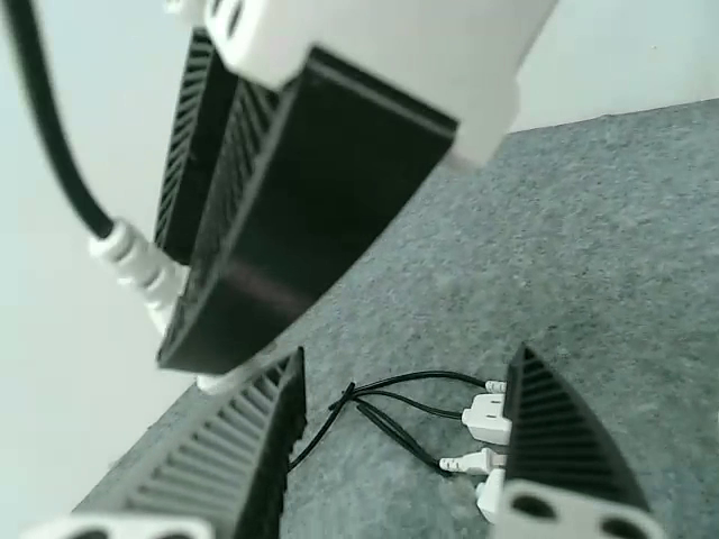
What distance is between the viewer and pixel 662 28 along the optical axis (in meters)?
0.527

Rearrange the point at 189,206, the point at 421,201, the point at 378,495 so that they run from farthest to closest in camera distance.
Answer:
the point at 421,201 > the point at 378,495 > the point at 189,206

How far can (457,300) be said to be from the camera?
1.600ft

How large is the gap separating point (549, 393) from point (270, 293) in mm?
57

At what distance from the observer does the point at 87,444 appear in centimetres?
48.0

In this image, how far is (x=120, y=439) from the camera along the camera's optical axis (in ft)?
1.645

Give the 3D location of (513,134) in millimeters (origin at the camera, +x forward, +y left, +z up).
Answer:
(726, -224, 193)

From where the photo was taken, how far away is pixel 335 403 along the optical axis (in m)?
0.449

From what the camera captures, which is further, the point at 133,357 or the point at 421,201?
the point at 421,201

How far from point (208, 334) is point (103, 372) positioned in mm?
461

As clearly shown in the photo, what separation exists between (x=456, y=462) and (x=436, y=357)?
11.3 cm

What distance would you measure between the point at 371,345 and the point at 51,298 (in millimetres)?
297

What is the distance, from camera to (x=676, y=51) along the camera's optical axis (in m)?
0.533

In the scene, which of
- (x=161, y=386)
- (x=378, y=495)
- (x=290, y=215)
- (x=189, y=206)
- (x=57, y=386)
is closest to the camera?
(x=290, y=215)

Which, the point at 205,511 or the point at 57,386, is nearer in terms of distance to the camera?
the point at 205,511

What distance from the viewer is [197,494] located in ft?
0.271

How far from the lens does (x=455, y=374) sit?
409mm

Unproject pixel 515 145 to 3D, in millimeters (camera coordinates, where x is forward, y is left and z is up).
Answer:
(695, -216, 170)

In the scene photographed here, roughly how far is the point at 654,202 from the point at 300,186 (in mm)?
491

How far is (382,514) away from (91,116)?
438 mm

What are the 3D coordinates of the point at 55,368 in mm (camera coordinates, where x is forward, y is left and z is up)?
(463, 274, -90)

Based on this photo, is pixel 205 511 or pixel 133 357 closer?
pixel 205 511

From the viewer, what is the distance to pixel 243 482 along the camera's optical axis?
85 mm
